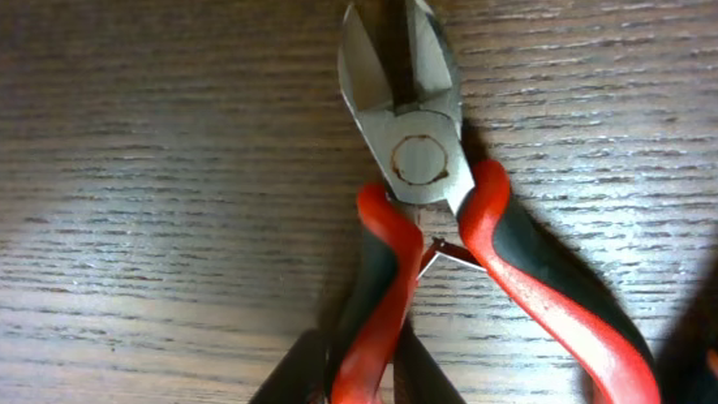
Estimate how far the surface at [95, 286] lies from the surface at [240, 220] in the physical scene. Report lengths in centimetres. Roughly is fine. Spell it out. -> Four centimetres
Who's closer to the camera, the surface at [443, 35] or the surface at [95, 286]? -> The surface at [443, 35]
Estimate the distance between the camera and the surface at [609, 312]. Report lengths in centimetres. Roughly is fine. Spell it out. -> Seven centimetres
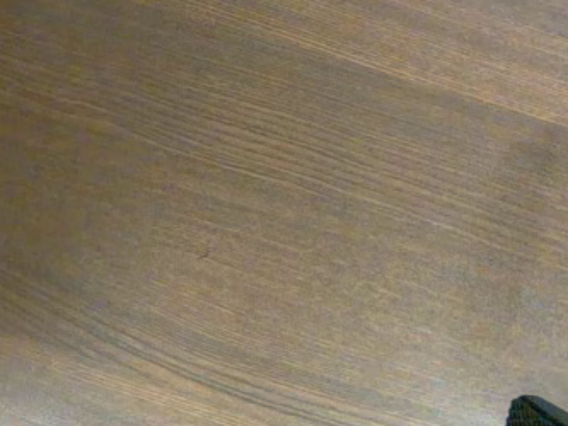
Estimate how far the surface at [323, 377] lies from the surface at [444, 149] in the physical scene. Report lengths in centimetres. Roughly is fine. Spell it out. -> Nineteen centimetres
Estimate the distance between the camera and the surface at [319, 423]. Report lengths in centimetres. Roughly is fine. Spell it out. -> Forty centimetres
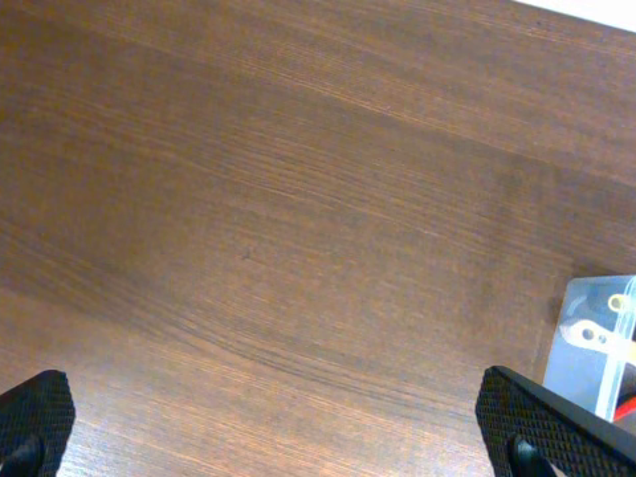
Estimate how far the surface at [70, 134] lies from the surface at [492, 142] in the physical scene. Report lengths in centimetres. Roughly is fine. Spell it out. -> Forty-two centimetres
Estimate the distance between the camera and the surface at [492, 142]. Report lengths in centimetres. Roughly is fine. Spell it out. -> Forty-three centimetres
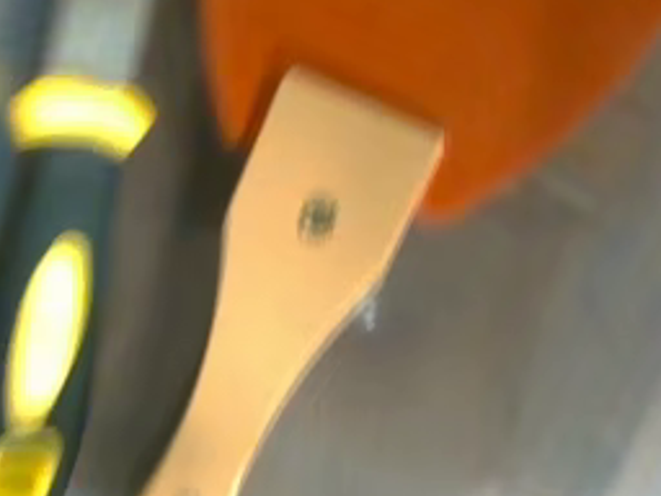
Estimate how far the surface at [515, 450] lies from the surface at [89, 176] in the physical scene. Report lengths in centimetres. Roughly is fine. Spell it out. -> Twelve centimetres
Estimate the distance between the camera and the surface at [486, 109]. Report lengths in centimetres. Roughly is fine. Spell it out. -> Sixteen centimetres
